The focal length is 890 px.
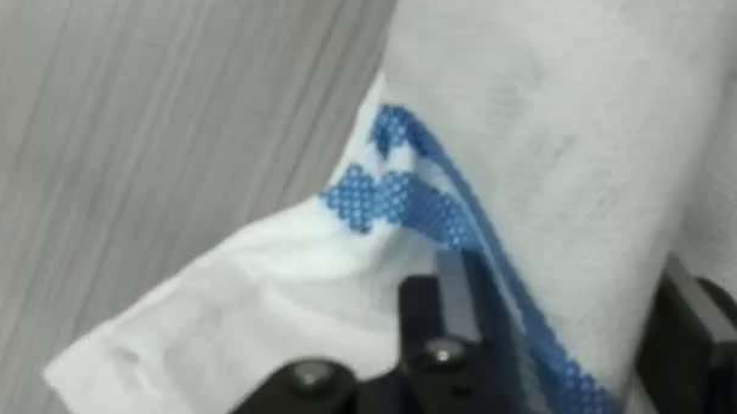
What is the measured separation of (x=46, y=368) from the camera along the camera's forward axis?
187 mm

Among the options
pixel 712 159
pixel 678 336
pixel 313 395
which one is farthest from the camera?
pixel 712 159

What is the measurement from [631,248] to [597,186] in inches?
0.49

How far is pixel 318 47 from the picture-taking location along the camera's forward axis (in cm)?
17.4

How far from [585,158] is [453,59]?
31 millimetres

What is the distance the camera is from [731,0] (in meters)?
0.157

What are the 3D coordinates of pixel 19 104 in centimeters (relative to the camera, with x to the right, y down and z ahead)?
(-7.0, -2.1, 18.1)

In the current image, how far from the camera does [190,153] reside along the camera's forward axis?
18.1 cm

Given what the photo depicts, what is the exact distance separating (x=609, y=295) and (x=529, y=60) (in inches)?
1.74

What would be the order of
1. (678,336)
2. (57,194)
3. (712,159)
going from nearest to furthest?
(678,336) < (712,159) < (57,194)

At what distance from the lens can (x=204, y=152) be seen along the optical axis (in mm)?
180

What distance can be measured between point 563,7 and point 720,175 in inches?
1.73

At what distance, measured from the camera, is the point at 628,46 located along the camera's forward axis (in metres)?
0.156

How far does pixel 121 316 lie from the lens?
18.6 centimetres

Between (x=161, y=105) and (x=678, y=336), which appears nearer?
(x=678, y=336)

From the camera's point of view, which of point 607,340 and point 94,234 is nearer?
point 607,340

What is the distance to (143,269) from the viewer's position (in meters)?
0.187

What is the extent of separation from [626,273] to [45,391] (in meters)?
0.127

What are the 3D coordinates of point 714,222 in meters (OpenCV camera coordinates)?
(0.066, 0.003, 0.167)

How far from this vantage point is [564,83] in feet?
0.518

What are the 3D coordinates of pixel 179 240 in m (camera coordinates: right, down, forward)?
(-0.039, 0.007, 0.185)

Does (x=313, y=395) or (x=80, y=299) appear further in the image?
(x=80, y=299)

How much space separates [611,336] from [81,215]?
0.358 feet
